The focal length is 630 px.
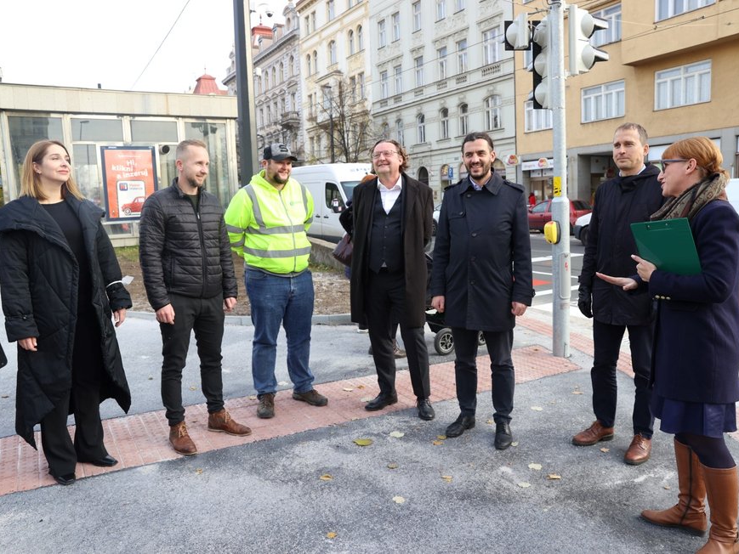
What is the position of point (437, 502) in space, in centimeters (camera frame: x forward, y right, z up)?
(343, 37, -123)

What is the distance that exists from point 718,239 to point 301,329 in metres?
3.17

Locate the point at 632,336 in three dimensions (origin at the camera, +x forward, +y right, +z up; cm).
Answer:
(402, 168, -38)

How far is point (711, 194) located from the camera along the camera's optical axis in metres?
2.75

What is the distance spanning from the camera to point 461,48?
3669 centimetres

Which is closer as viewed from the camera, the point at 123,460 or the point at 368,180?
the point at 123,460

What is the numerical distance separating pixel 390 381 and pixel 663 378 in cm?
243

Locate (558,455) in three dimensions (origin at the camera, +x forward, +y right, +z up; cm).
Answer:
(406, 122, -115)

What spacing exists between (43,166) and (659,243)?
3.30 m

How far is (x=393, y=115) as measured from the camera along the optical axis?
43.2m

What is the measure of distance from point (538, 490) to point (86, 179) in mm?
16405

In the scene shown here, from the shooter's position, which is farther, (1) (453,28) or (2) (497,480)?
(1) (453,28)

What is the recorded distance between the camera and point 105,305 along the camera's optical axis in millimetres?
3875

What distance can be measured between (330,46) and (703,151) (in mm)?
51853

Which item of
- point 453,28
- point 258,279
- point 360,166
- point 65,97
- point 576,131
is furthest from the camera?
point 453,28

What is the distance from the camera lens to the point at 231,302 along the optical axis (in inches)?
182

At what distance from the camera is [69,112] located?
16.6 metres

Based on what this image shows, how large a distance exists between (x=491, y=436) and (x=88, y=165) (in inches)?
616

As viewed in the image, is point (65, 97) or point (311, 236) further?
point (311, 236)

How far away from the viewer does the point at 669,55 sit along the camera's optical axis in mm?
25037

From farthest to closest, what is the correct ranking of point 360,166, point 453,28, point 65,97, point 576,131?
point 453,28 > point 576,131 > point 360,166 > point 65,97

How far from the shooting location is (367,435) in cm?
442

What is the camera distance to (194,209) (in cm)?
431
